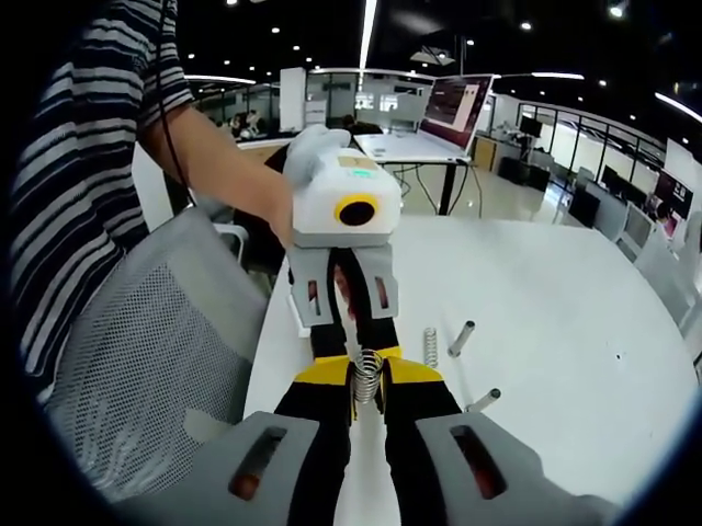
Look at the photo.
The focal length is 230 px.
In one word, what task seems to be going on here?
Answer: Handover
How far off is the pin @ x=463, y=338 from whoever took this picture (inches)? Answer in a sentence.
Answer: The estimated depth of the pin @ x=463, y=338 from the camera is 9.1 inches.
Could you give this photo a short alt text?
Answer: Two grippers meet over a white table in an open office, with a coiled spring held between the nearer one's jaws.
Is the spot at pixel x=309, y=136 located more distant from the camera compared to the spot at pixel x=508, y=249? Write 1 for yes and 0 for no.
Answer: 0
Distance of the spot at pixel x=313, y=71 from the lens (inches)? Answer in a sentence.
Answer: The spot at pixel x=313, y=71 lies at roughly 158.9 inches from the camera.
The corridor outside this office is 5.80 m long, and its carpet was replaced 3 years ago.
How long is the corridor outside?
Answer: The corridor outside is 5.80 m long.
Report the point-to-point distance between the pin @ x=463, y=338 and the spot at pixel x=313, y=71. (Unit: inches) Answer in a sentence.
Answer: The Euclidean distance from the pin @ x=463, y=338 to the spot at pixel x=313, y=71 measures 236.3 inches.
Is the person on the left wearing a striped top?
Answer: Yes, it's striped.
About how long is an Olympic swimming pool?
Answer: An Olympic swimming pool is 50 metres long.
